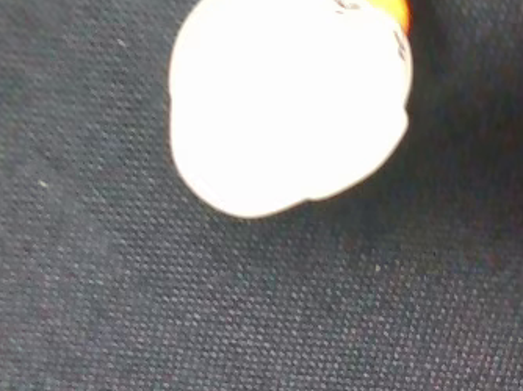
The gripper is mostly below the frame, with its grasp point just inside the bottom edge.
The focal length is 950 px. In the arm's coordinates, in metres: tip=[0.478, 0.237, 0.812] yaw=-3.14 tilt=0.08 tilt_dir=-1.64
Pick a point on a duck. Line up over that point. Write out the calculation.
Duck: pixel (288, 86)
Going straight down, the gripper lands at: (249, 214)
Gap right in the picture ~ 0.006 m
Gap up in the picture ~ 0.028 m
Picture right, in the arm's axes = (cos(yaw), sin(yaw)) = (cos(-3.14), sin(-3.14)) = (-1.000, -0.002)
Picture up, in the arm's axes = (-sin(yaw), cos(yaw)) = (0.002, -1.000)
Move = gap right * picture right + gap up * picture up = 0.006 * (-1.000, -0.002) + 0.028 * (0.002, -1.000) = (-0.006, -0.028) m
Goal = tip + move = (0.478, 0.237) + (-0.006, -0.028) = (0.472, 0.209) m
Distance to move = sqrt((-0.006)**2 + (-0.028)**2) = 0.029 m
Lined up already (within 0.02 m)? 0.029 >= 0.02, so no
